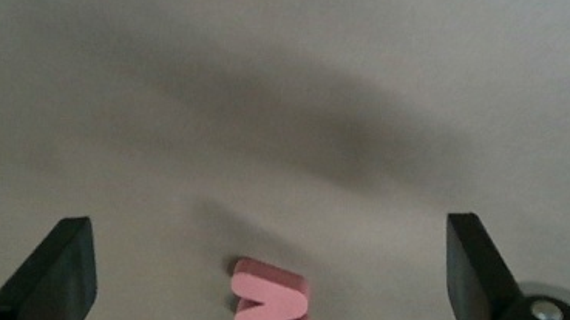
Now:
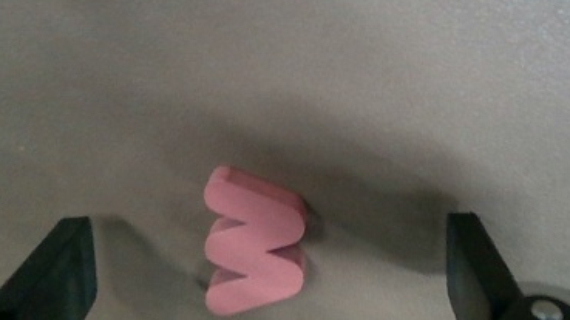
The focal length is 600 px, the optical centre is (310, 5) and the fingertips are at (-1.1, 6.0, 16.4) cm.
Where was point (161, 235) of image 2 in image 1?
[200, 310]
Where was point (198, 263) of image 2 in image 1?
out of view
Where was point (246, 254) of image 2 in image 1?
out of view
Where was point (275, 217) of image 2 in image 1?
[286, 298]
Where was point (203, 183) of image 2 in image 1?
[229, 273]
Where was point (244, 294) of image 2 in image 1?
out of view
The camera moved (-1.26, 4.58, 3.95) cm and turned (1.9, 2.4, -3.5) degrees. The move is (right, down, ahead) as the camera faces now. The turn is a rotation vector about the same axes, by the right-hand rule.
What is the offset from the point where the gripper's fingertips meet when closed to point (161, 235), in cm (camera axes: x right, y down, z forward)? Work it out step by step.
Match in image 1: (200, 310)
Lens distortion: small
Corrected for the turn = (200, 310) rotated by (-1.9, -2.4, 3.5) degrees = (152, 330)
Disparity in y = 330 - 235 = 95 px
Pixels from centre = 330 - 5 = 325 px
Depth = (focal length × move down - pixels from centre × move ahead) / disparity = (600 × 4.58 - 325 × 3.95) / 95 = (2748 - 1283.75) / 95 = 1464.25 / 95 = 15.4 cm
Right of the camera = (x - centre x) × depth / focal length = (161 - 310) × 15.4 / 600 = -3.8 cm
Down from the camera = (y - centre y) × depth / focal length = (235 - 5) × 15.4 / 600 = 5.9 cm
From the fingertips = (right, down, depth) - fingertips = (-3.8, 5.9, 15.4) - (-1.1, 6.0, 16.4) = (-2.7, -0.1, -1.0) cm
Between the fingers? maybe
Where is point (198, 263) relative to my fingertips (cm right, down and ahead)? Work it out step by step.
Match in image 1: out of view, so can't triangulate
Depth ≈ 15.3 cm
Right of the camera = (x - centre x) × depth / focal length = (198 - 310) × 15.3 / 600 = -2.9 cm
Down from the camera = (y - centre y) × depth / focal length = (263 - 5) × 15.3 / 600 = 6.6 cm
From the fingertips = (right, down, depth) - fingertips = (-2.9, 6.6, 15.3) - (-1.1, 6.0, 16.4) = (-1.8, 0.6, -1.1) cm
Between the fingers? yes
